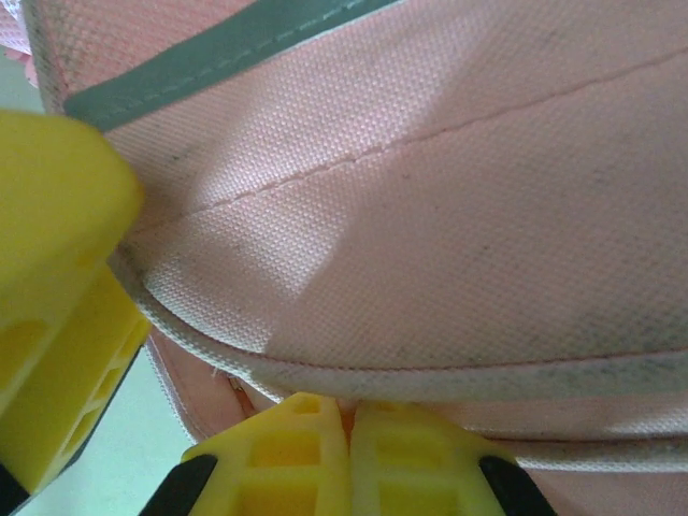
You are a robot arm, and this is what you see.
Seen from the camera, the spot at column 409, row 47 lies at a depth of 0.074 m.
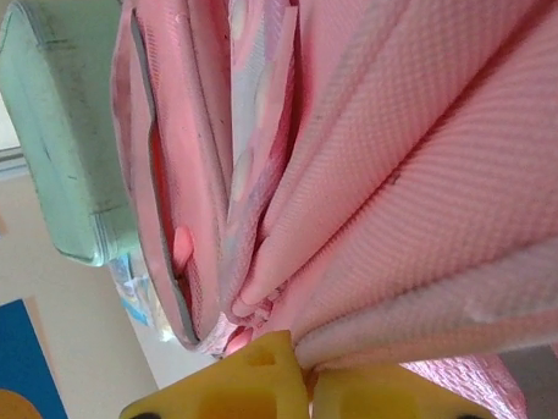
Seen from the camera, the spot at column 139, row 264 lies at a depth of 0.657 m.
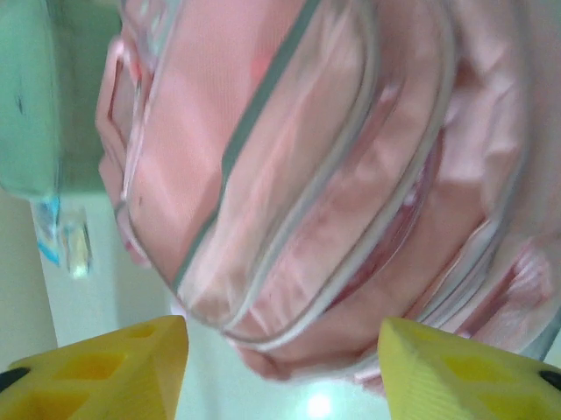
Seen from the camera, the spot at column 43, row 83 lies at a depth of 0.401 m.
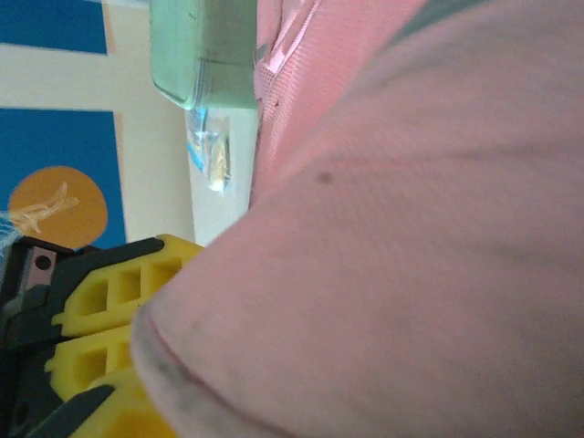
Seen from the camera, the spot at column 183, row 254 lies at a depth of 0.110 m.
